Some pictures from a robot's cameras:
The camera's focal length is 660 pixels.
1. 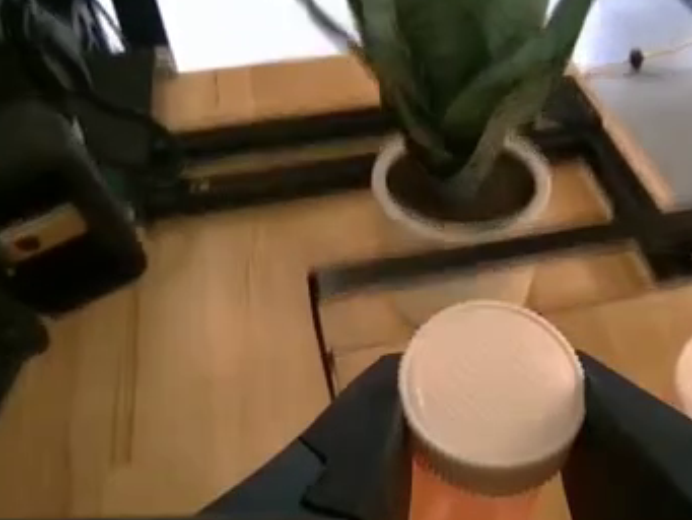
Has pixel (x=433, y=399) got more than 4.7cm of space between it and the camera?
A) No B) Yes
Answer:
B) Yes
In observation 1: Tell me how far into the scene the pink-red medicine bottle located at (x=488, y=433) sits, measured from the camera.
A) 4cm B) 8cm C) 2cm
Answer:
B) 8cm
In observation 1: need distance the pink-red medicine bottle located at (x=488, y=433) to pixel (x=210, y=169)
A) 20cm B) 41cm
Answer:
B) 41cm
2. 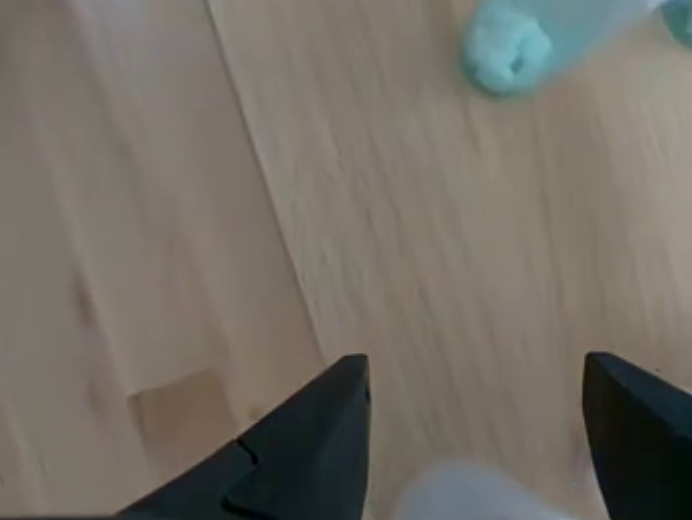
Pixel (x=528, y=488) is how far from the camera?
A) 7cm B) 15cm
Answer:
B) 15cm
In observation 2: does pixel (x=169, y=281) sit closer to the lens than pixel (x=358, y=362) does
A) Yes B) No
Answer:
B) No
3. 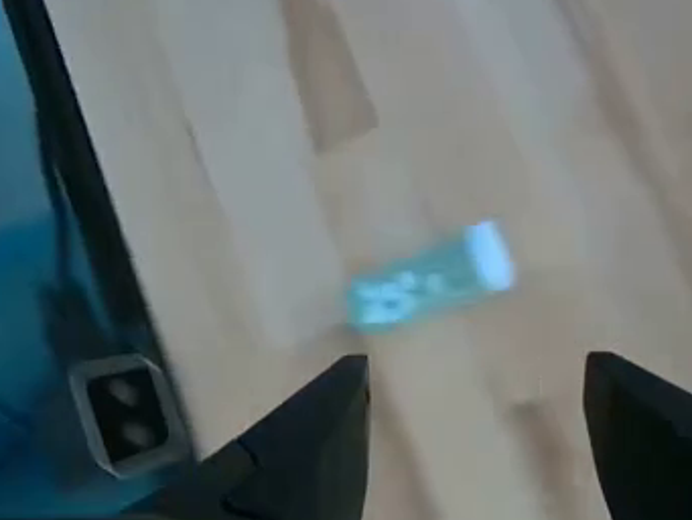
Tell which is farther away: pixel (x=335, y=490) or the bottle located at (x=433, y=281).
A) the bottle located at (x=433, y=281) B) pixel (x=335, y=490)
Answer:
A) the bottle located at (x=433, y=281)
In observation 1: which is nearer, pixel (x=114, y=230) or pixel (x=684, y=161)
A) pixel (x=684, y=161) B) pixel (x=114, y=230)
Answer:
B) pixel (x=114, y=230)
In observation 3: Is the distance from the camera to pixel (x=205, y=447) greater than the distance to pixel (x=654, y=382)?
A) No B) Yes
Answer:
B) Yes
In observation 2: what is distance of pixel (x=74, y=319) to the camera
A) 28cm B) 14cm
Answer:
A) 28cm
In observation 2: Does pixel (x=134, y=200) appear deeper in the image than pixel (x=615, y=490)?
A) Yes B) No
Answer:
A) Yes
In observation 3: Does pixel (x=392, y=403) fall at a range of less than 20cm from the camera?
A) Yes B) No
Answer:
B) No
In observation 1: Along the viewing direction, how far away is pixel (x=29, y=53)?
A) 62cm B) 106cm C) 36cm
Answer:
C) 36cm
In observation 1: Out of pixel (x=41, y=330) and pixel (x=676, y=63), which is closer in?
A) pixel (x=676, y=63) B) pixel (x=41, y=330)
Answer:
B) pixel (x=41, y=330)
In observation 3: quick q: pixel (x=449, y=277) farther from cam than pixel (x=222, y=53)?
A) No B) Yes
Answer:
A) No
